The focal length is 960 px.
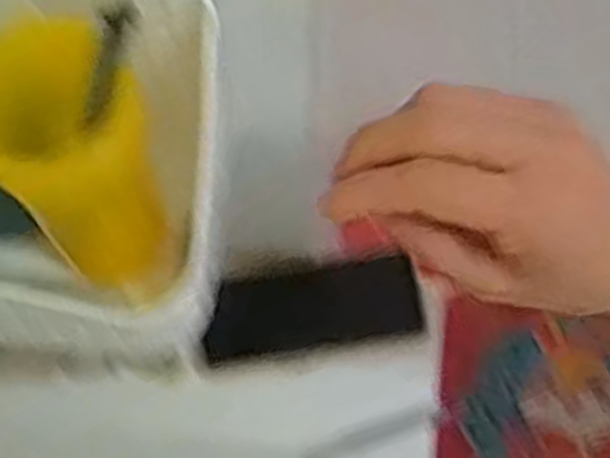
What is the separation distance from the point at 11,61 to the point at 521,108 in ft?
0.658

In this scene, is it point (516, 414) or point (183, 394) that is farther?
point (516, 414)

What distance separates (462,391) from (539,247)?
3.654 ft

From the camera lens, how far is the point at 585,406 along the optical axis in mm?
1415

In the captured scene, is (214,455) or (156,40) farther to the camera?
(214,455)

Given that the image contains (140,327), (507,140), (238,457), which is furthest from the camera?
(238,457)

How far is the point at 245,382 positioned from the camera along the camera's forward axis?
0.670 meters

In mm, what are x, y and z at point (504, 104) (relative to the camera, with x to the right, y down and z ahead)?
(69, -43, 335)

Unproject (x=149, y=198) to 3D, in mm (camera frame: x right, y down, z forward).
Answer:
(-76, -15, 467)

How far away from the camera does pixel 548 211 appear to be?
0.331 meters

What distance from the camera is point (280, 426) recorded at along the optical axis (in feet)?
2.179

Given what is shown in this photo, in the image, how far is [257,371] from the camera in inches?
26.42

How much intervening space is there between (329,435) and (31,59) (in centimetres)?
36.8

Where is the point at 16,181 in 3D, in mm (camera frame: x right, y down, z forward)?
(-122, -20, 402)

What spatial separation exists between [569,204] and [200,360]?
389mm

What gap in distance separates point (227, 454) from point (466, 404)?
802 millimetres

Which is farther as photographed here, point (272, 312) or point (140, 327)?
point (272, 312)

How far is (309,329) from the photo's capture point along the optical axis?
66.6cm

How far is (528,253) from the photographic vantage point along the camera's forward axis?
33.2 cm

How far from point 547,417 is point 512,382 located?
0.072 metres

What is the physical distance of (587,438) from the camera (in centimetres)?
140.6

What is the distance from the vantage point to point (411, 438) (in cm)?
64.9

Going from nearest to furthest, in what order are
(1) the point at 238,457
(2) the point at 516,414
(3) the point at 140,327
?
1. (3) the point at 140,327
2. (1) the point at 238,457
3. (2) the point at 516,414
